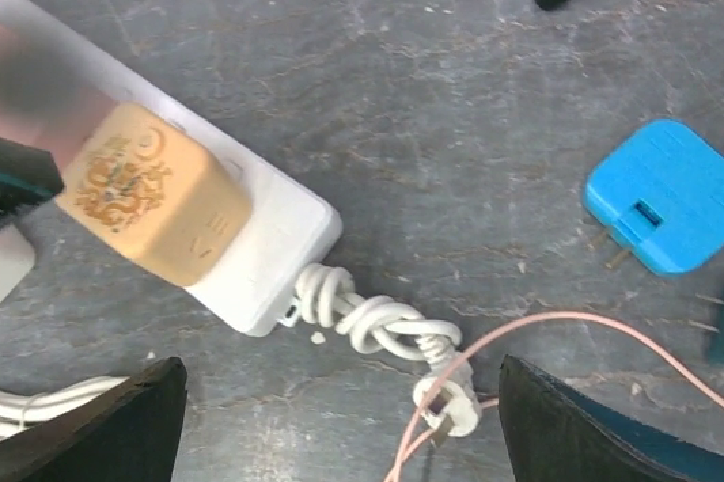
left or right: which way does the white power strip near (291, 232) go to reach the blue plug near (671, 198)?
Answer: Right.
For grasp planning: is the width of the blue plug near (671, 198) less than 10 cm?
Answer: Yes.
